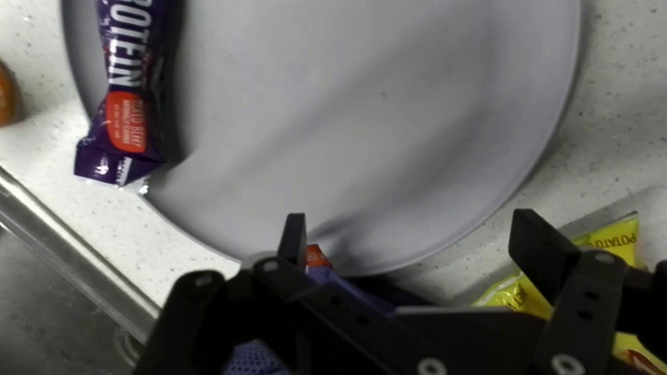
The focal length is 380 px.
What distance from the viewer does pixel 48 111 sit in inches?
9.54

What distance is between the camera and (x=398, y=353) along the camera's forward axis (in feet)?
0.240

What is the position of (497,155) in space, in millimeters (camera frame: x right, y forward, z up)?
(90, 213, 15)

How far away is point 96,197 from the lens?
267 millimetres

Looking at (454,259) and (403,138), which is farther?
(454,259)

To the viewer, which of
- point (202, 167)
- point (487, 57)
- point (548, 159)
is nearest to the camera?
point (487, 57)

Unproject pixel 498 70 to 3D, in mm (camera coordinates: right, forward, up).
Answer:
(84, 199, 59)

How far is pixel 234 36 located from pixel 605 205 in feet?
0.781

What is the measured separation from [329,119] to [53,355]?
23.61 inches

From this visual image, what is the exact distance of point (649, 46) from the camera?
191 millimetres

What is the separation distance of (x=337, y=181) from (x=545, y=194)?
12.6 cm

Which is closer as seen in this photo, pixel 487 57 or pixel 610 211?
pixel 487 57

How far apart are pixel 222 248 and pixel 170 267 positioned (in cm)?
5.9

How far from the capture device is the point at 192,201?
9.91 inches

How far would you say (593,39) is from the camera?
0.193 metres

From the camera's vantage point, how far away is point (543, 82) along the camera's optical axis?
19.2 cm

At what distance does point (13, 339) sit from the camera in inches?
21.55
